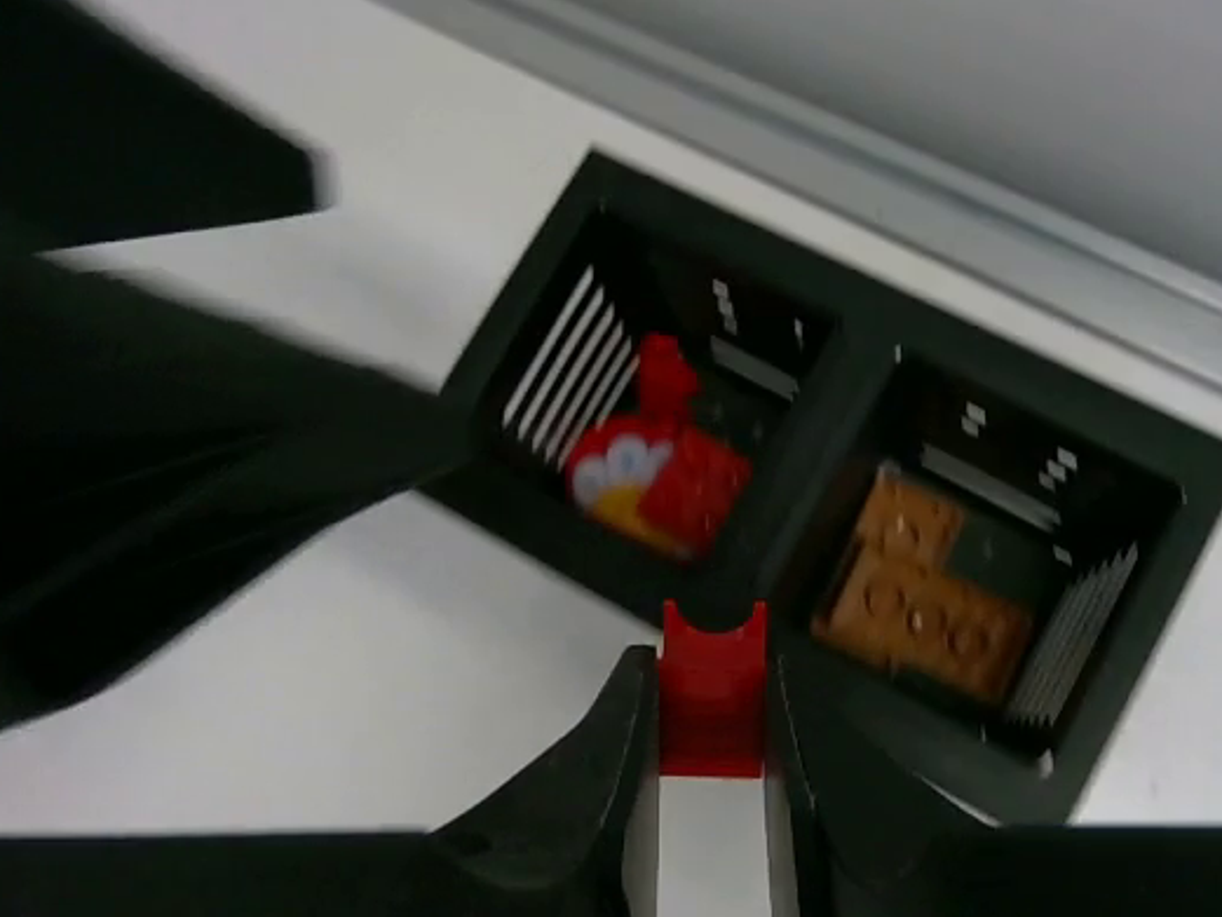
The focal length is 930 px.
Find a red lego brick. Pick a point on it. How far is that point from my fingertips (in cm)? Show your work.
Where the fingertips would meet: at (715, 668), depth ≈ 14.9 cm
Red lego brick: at (711, 674), depth ≈ 13.4 cm
Ahead = object depth - fingertip depth = 13.4 - 14.9 = -1.5 cm
Right of the fingertips ≈ 0.0 cm
Down from the fingertips ≈ -0.1 cm
Distance = √(ahead² + right² + down²) = √((-1.5)² + 0.0² + (-0.1)²) = 1.5 cm
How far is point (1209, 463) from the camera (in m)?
0.22
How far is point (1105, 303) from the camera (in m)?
0.38
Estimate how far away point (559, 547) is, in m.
0.23
